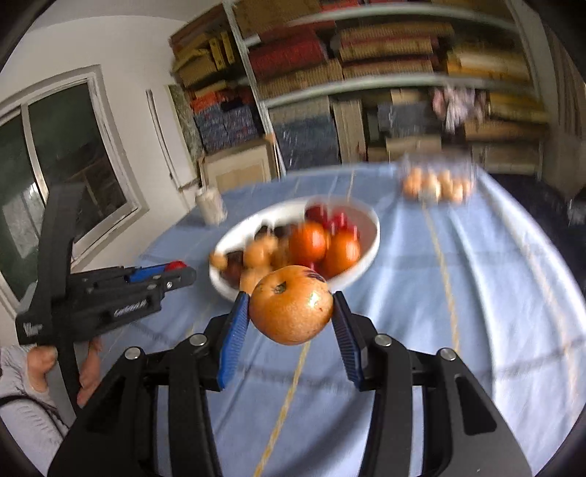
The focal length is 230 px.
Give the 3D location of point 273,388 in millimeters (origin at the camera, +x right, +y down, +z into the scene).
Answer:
(-15, 137, 177)

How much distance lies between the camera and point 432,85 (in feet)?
2.853

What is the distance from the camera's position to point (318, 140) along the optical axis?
50.63 inches

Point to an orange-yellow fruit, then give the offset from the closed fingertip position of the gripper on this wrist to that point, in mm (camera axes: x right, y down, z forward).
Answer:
[292, 308], offset (0, -5, -26)

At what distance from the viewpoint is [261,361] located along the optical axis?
207 mm

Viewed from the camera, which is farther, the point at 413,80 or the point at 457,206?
the point at 413,80

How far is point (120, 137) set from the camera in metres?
1.010

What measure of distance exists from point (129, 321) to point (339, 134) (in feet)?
4.513

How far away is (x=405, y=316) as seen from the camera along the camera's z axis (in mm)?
201

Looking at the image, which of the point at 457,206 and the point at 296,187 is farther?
the point at 296,187

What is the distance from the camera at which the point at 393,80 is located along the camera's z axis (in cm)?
89.2

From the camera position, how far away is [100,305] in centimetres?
9.6

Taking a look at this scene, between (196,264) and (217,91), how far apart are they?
1568 mm

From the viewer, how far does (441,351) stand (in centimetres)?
6.5

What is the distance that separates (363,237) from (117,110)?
5.256 feet

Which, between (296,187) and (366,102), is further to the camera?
(366,102)

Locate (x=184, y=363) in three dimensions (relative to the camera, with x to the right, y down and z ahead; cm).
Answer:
(-3.6, 4.2, 6.3)

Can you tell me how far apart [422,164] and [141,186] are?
1.498 m
